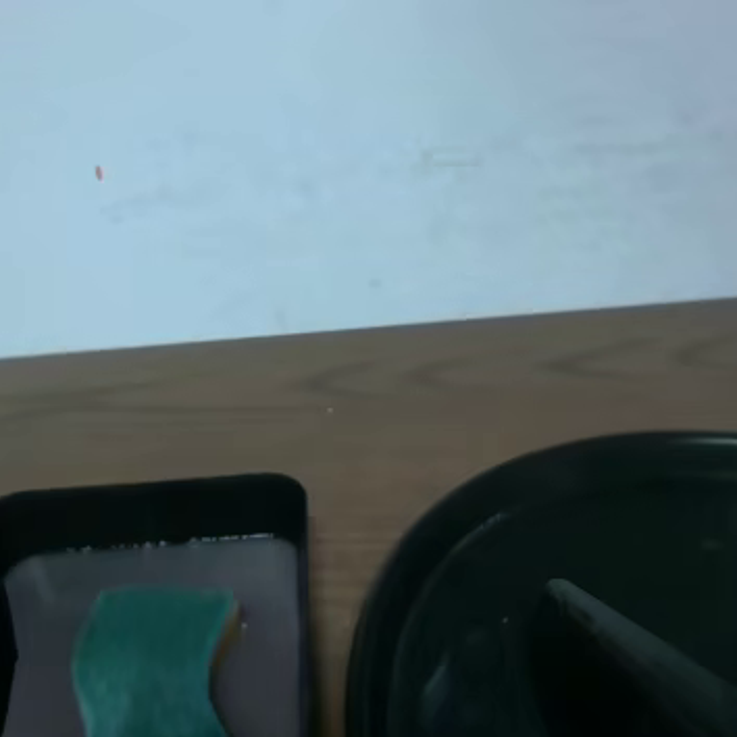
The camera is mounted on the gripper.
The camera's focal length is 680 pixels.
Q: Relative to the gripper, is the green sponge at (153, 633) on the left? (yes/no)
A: yes
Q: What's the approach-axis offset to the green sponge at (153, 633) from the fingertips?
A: Still 14.9 centimeters.
